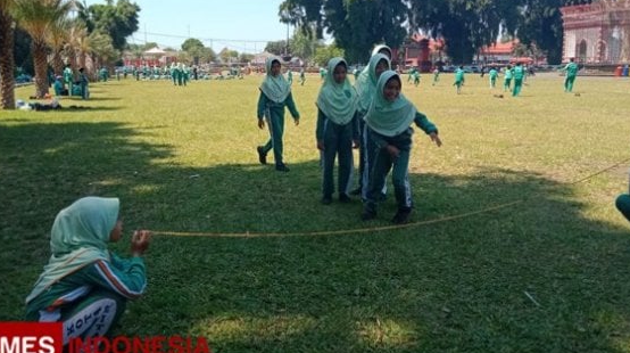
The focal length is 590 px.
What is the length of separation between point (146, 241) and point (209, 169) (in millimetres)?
5128

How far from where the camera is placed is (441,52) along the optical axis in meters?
75.8

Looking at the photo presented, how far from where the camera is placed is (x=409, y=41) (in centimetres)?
7094

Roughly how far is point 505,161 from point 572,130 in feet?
14.2

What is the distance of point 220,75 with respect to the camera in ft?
211

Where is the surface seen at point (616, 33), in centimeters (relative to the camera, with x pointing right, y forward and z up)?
(2606, 5009, 1232)

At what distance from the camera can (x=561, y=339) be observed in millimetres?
3286

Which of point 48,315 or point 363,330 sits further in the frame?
point 363,330

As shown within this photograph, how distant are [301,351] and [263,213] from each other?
111 inches

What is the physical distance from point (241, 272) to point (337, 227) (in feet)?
4.42

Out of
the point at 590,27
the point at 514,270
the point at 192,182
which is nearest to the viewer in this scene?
the point at 514,270

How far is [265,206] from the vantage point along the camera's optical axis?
242 inches

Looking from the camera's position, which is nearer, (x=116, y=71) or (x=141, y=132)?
(x=141, y=132)

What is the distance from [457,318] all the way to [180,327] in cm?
167

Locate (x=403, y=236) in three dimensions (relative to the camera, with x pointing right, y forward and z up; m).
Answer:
(0.78, 5.14, -0.53)

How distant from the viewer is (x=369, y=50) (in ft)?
204

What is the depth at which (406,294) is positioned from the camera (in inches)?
154

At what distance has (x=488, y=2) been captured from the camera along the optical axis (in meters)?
62.3

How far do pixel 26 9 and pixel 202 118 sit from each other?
9973mm

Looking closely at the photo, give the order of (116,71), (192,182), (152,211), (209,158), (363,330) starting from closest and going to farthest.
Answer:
(363,330), (152,211), (192,182), (209,158), (116,71)

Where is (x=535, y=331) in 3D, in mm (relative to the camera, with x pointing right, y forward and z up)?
(1275, 3375, -899)

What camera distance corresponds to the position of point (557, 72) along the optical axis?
57.2m

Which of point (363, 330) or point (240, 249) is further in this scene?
point (240, 249)
